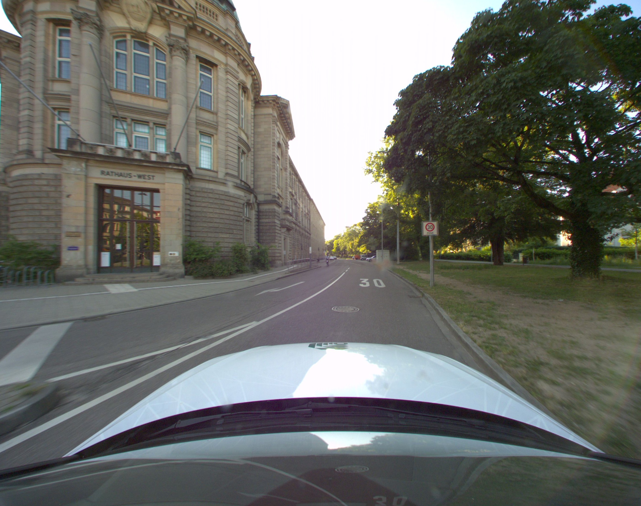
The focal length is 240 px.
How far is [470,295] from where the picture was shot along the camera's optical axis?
832 centimetres

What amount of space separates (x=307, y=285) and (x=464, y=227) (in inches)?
597

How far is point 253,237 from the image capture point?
2178cm

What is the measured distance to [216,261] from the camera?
676 inches

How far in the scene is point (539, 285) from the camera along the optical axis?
9.70 metres

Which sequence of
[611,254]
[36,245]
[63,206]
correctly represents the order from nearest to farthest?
[36,245] < [63,206] < [611,254]

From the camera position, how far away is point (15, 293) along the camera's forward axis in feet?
32.5

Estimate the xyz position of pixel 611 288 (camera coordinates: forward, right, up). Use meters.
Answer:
(8.20, 9.79, -1.25)

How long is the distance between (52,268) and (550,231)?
3417 cm

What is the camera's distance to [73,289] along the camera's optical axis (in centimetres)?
1099

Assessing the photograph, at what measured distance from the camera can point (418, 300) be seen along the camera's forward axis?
817cm

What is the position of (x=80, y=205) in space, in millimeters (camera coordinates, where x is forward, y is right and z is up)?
(12969, -13231, 2478)

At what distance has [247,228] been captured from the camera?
20.8m

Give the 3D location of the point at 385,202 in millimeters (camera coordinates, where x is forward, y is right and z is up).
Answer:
(36412, 9243, 7288)

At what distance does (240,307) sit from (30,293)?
10.1m

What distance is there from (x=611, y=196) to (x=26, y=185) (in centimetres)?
2558

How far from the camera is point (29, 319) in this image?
6126 millimetres

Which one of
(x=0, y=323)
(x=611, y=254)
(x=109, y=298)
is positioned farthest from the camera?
(x=611, y=254)

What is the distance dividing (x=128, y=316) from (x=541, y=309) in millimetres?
10655

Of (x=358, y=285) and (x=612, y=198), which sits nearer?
(x=612, y=198)

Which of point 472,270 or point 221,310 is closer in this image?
point 221,310

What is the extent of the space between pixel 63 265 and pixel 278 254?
1536cm
